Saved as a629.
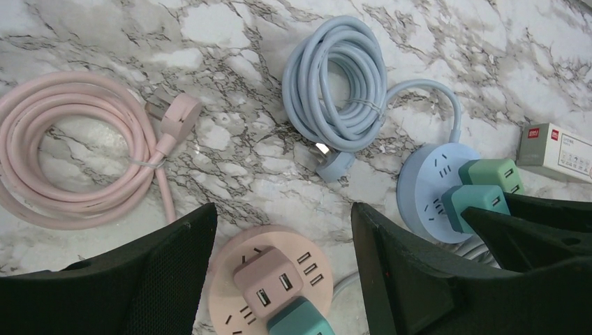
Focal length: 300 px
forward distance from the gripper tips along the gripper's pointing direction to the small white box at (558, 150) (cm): 17.5
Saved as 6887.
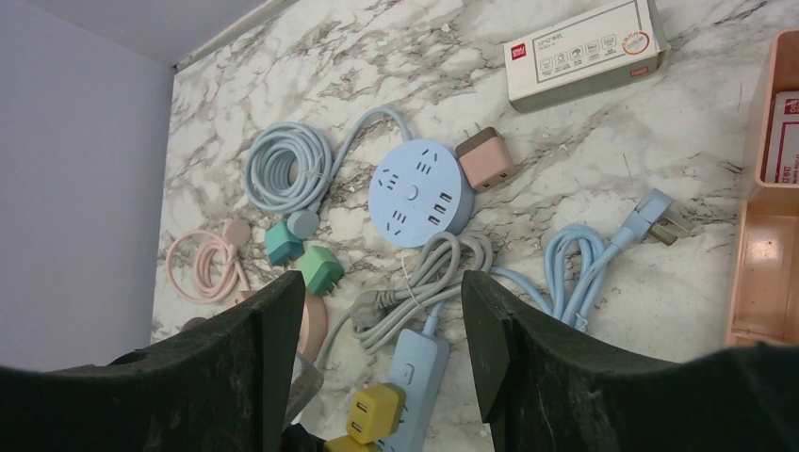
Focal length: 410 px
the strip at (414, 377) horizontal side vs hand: right
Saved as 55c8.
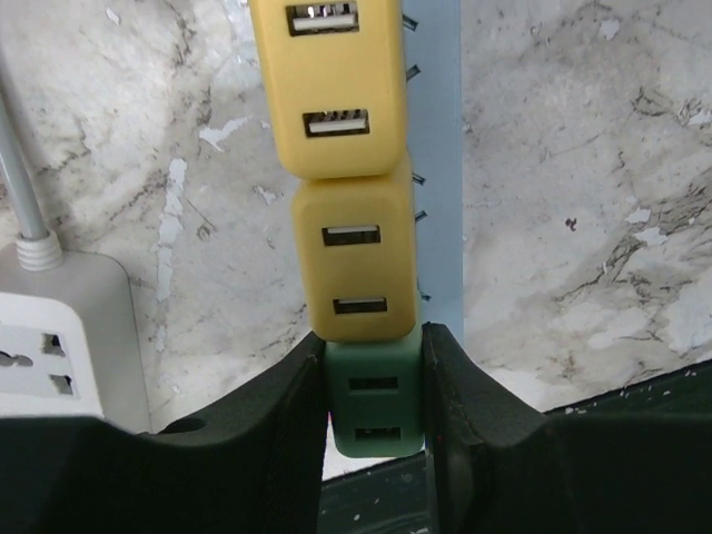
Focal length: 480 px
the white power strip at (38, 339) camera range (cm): 17.1
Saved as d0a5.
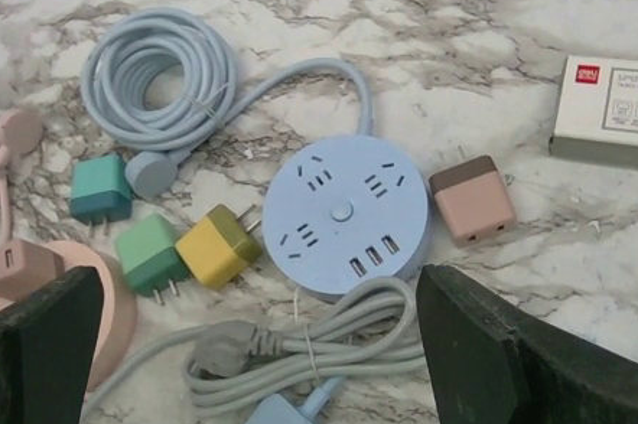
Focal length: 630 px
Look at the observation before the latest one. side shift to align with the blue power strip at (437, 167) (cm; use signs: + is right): 1.8
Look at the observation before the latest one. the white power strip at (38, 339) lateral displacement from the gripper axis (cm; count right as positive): -12.3
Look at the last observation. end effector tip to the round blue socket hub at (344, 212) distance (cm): 25.1
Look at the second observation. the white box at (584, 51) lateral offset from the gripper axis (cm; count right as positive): 15.3
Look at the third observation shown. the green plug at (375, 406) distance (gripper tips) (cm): 3.0
